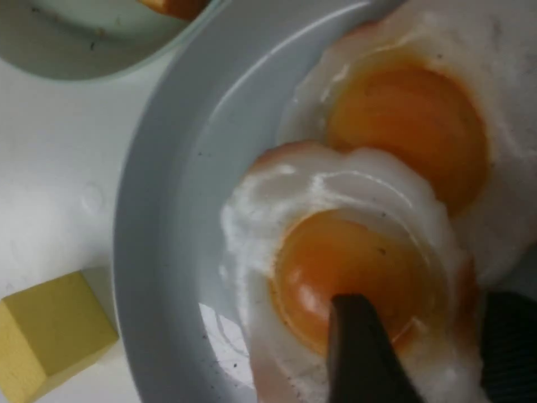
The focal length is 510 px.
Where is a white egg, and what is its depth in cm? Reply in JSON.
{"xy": [306, 183], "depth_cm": 12.2}
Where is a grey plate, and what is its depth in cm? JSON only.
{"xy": [212, 116], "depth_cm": 15.6}
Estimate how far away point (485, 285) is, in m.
0.112
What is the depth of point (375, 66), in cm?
11.7
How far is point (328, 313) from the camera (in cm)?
11.6
